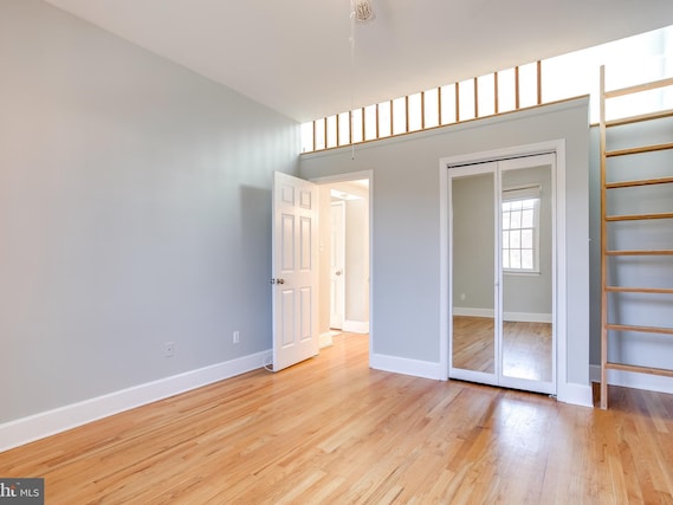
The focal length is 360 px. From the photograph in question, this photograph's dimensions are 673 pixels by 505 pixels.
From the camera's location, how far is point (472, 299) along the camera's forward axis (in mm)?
3383

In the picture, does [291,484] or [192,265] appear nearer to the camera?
[291,484]

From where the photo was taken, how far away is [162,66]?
2996 millimetres

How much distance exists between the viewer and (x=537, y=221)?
3.11 m

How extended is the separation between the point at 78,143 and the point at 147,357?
5.48 ft

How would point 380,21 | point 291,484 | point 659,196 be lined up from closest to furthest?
point 291,484, point 380,21, point 659,196

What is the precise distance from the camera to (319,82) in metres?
3.39

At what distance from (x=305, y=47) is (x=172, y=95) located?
3.98 ft

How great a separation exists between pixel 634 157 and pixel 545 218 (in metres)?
1.03

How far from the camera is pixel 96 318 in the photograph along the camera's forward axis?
102 inches

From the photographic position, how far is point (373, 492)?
1.78 m

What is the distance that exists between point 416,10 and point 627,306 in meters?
3.07

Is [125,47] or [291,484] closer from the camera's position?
[291,484]

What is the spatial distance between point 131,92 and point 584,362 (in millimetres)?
4138

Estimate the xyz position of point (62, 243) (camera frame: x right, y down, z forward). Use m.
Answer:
(-1.84, -0.06, 2.42)

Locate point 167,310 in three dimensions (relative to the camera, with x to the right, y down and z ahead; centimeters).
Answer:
(-142, 49, 302)

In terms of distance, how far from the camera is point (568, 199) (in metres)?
2.87

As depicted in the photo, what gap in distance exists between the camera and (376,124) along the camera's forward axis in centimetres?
401

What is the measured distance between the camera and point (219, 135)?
344 cm

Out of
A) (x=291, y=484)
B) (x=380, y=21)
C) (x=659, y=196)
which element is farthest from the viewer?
(x=659, y=196)

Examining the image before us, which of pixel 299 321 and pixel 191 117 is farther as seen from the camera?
pixel 299 321

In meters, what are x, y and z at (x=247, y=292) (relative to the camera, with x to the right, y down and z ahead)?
(-0.92, 0.42, 3.72)

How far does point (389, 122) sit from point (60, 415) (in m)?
3.83
